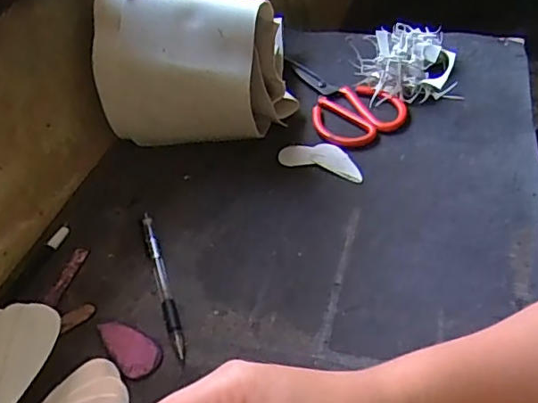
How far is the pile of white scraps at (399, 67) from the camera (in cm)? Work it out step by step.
Edges: (351, 62), (455, 62)
Physical size across the view: about 12.3 cm
Size in the image = 455 - 351 = 104 px
Focal length: about 550 px
Depth = focal length * physical size / size in the image = 550 * 12.3 / 104 = 65.0 cm
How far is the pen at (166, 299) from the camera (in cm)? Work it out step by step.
Edges: (144, 214), (183, 364)
Physical size across the view: about 13.1 cm
Size in the image = sqrt((183 - 144)^2 + (364 - 214)^2) = 155 px
Depth = focal length * physical size / size in the image = 550 * 13.1 / 155 = 46.5 cm
